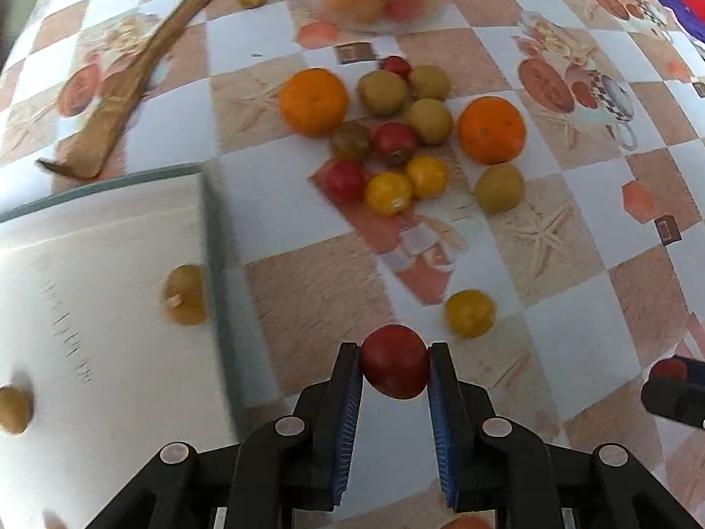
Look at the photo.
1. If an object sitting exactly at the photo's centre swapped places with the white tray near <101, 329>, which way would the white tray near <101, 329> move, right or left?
right
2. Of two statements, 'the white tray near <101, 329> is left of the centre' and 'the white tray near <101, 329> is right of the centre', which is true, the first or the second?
the first
